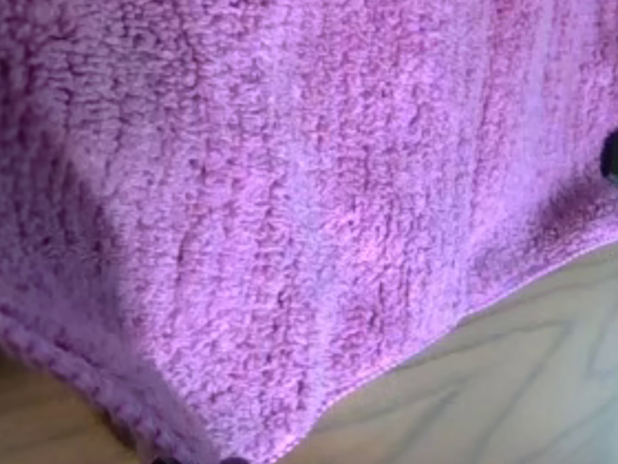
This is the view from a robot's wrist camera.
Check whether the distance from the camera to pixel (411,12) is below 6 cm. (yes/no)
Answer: No.
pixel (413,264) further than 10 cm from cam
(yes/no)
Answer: Yes.
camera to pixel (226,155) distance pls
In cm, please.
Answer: 11.9 cm.
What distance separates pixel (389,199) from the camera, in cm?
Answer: 16.6 cm.
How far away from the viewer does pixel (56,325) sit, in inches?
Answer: 3.9 in.
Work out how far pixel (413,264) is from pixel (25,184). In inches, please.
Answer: 4.3 in.
